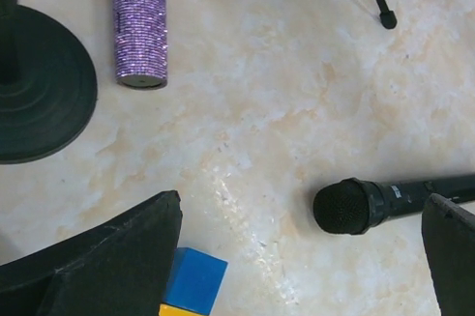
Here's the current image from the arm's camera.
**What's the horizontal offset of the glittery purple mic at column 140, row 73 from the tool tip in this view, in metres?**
Left: 0.110 metres

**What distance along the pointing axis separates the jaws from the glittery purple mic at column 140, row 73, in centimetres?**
14.8 centimetres

